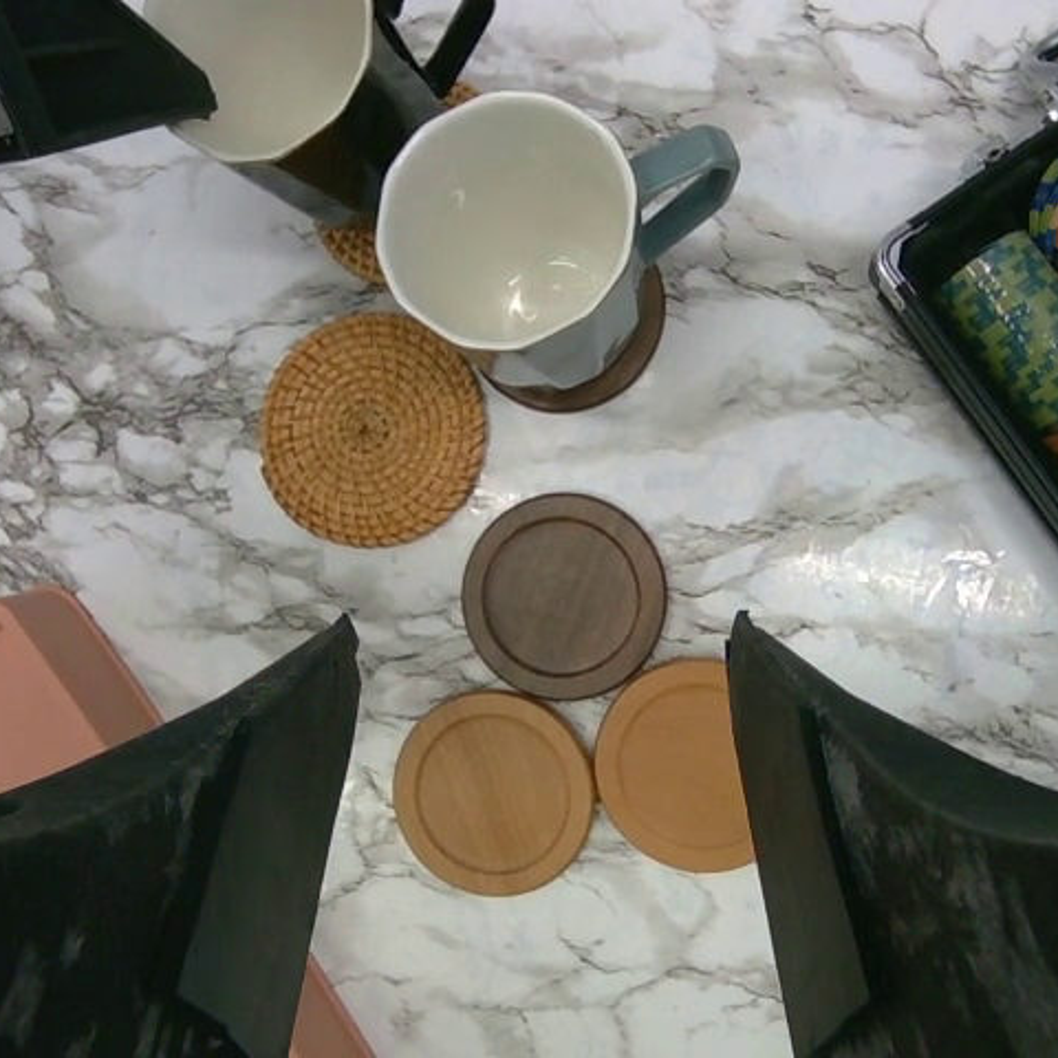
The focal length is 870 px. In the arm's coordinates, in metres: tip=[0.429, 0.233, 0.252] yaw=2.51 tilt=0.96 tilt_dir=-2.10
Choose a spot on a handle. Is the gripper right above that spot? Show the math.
Handle: pixel (699, 155)
Where the gripper would land: (639, 622)
Error right in the image ≈ 0.030 m
Error up in the image ≈ 0.149 m
Image right, in the arm's axes = (cos(yaw), sin(yaw)) = (cos(2.51), sin(2.51)) = (-0.807, 0.590)
Image up, in the arm's axes = (-sin(yaw), cos(yaw)) = (-0.590, -0.807)
Move = error right · image right + error up · image up = 0.030 · (-0.807, 0.590) + 0.149 · (-0.590, -0.807) = (-0.112, -0.103) m
Goal = tip + move = (0.429, 0.233) + (-0.112, -0.103) = (0.317, 0.130) m
Length of the move = √((-0.112)² + (-0.103)²) = 0.152 m
Lined up (within 0.02 m)? 0.152 ≥ 0.02, so no
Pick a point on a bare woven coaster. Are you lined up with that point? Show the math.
Bare woven coaster: pixel (373, 408)
Where the gripper would land: (639, 622)
Error right in the image ≈ -0.118 m
Error up in the image ≈ 0.097 m
Image right, in the arm's axes = (cos(yaw), sin(yaw)) = (cos(2.51), sin(2.51)) = (-0.807, 0.590)
Image up, in the arm's axes = (-sin(yaw), cos(yaw)) = (-0.590, -0.807)
Move = error right · image right + error up · image up = -0.118 · (-0.807, 0.590) + 0.097 · (-0.590, -0.807) = (0.038, -0.148) m
Goal = tip + move = (0.429, 0.233) + (0.038, -0.148) = (0.467, 0.085) m
Length of the move = √(0.038² + (-0.148)²) = 0.153 m
Lined up (within 0.02 m)? 0.153 ≥ 0.02, so no
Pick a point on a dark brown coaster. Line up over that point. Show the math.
Dark brown coaster: pixel (563, 578)
Where the gripper would land: (639, 622)
Error right in the image ≈ -0.033 m
Error up in the image ≈ 0.019 m
Image right, in the arm's axes = (cos(yaw), sin(yaw)) = (cos(2.51), sin(2.51)) = (-0.807, 0.590)
Image up, in the arm's axes = (-sin(yaw), cos(yaw)) = (-0.590, -0.807)
Move = error right · image right + error up · image up = -0.033 · (-0.807, 0.590) + 0.019 · (-0.590, -0.807) = (0.015, -0.035) m
Goal = tip + move = (0.429, 0.233) + (0.015, -0.035) = (0.444, 0.198) m
Length of the move = √(0.015² + (-0.035)²) = 0.038 m
Lined up before moving (within 0.02 m)? 0.038 ≥ 0.02, so no
